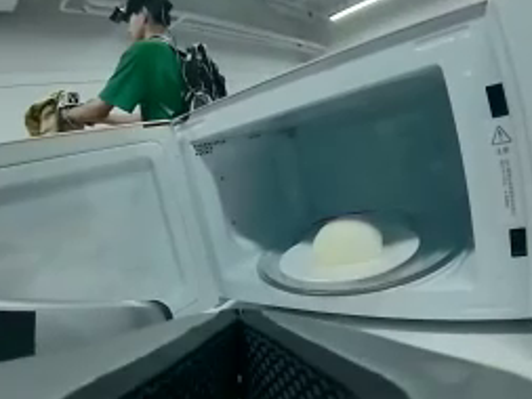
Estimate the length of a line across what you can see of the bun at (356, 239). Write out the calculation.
Physical size ~ 7.1 cm
Endpoints: (315, 246), (381, 235)
Size in the image = sqrt((381 - 315)**2 + (246 - 235)**2) = 67 px
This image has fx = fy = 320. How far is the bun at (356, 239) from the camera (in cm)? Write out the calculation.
Distance = focal length * physical size / size in the image = 320 * 7.1 / 67 = 33.9 cm
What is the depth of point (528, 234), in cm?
17.3
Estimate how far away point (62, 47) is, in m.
2.97
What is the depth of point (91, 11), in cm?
308.0
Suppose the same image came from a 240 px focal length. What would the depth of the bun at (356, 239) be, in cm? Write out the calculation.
Distance = focal length * physical size / size in the image = 240 * 7.1 / 67 = 25.4 cm
